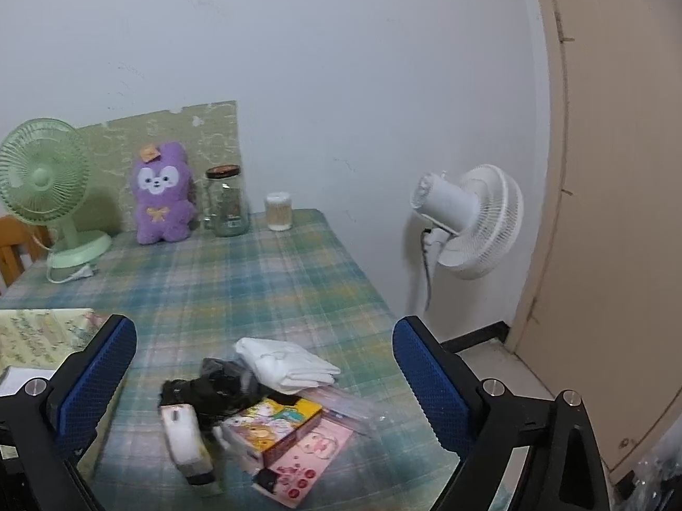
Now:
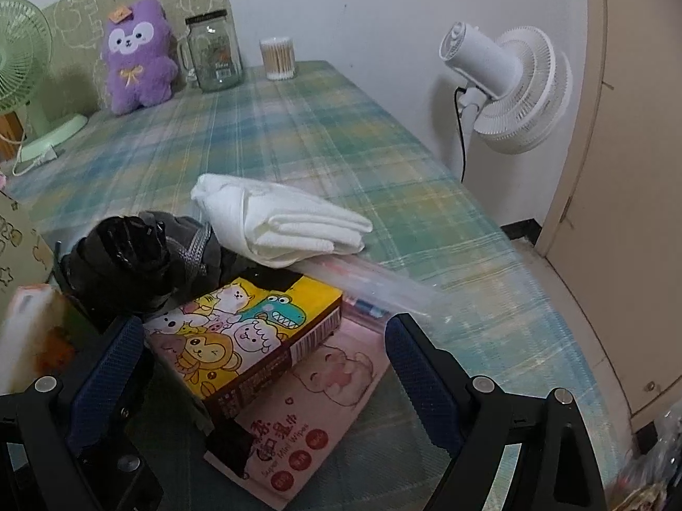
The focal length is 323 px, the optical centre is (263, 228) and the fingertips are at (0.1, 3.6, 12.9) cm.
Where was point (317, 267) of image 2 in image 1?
[308, 393]
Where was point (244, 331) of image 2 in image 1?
[276, 424]
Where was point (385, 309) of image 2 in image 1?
[344, 414]
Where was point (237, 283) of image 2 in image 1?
[267, 401]
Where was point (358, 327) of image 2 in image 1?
[329, 423]
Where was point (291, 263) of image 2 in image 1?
[296, 392]
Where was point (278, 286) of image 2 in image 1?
[289, 403]
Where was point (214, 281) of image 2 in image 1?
[253, 400]
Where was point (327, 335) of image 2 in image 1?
[314, 427]
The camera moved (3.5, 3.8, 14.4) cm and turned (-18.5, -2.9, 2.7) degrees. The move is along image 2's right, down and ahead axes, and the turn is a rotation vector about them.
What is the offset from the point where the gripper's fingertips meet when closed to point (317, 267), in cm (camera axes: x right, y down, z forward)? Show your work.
Match in image 1: (308, 393)
Lens distortion: too large to triangulate
Estimated depth ≈ 14.8 cm
Right of the camera = (x − centre x) × depth / focal length = (317 − 263) × 14.8 / 323 = 2.5 cm
Down from the camera = (y − centre y) × depth / focal length = (267 − 228) × 14.8 / 323 = 1.8 cm
Offset = (right, down, depth) − fingertips = (2.5, 1.8, 14.8) − (0.1, 3.6, 12.9) = (2.4, -1.8, 1.9) cm
Between the fingers? no
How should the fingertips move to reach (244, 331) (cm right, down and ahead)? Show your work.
Match in image 1: (276, 424)
Lens distortion: too large to triangulate
Estimated depth ≈ 11.8 cm
Right of the camera = (x − centre x) × depth / focal length = (244 − 263) × 11.8 / 323 = -0.7 cm
Down from the camera = (y − centre y) × depth / focal length = (331 − 228) × 11.8 / 323 = 3.8 cm
Offset = (right, down, depth) − fingertips = (-0.7, 3.8, 11.8) − (0.1, 3.6, 12.9) = (-0.8, 0.2, -1.1) cm
Between the fingers? yes
